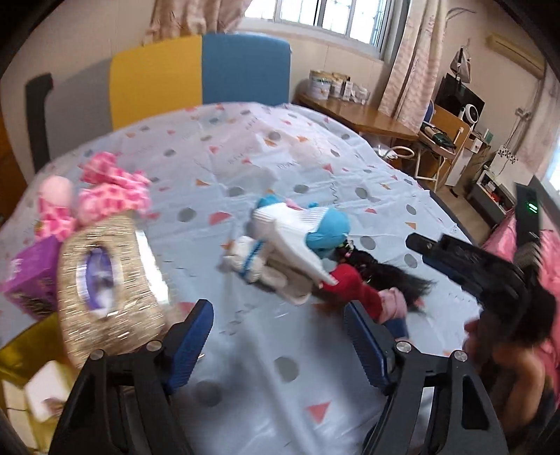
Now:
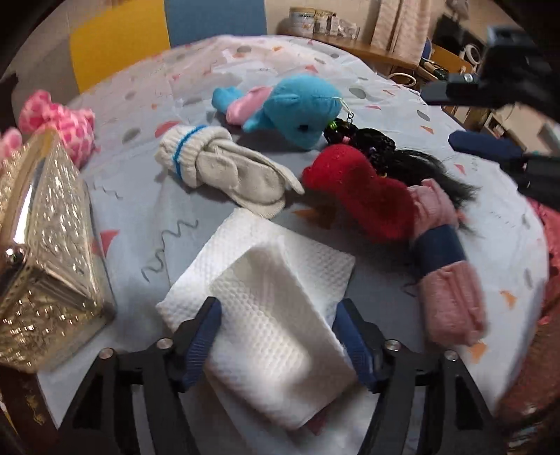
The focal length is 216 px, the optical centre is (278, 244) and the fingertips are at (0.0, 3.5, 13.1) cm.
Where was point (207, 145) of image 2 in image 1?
[267, 261]
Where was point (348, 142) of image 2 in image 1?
[349, 258]
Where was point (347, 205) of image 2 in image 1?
[344, 304]
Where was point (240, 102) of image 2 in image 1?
[280, 217]
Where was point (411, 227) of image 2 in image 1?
[378, 318]
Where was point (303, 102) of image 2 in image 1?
[326, 238]
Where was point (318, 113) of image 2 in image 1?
[332, 244]
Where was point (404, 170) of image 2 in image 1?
[382, 276]
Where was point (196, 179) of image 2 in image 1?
[256, 279]
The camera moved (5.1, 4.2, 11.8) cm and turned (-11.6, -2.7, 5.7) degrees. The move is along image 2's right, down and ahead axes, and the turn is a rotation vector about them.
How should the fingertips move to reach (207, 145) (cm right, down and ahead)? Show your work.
Match in image 1: (267, 261)
Lens distortion: too large to triangulate
Depth by eye ~ 14.5 cm
Right of the camera ~ -5.4 cm
Down from the camera ~ -7.5 cm
From the fingertips = (right, down, depth) - fingertips = (-5.4, -7.5, 14.5) - (0.0, 3.5, 13.1) = (-5.4, -11.0, 1.4) cm
Is that point where the fingertips would close? no
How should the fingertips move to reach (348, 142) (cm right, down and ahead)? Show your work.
Match in image 1: (349, 258)
Lens distortion: too large to triangulate
Depth by eye ~ 17.4 cm
Right of the camera ~ 6.5 cm
Down from the camera ~ -9.4 cm
From the fingertips = (right, down, depth) - fingertips = (6.5, -9.4, 17.4) - (0.0, 3.5, 13.1) = (6.5, -12.9, 4.3) cm
Is that point where the fingertips would close? no
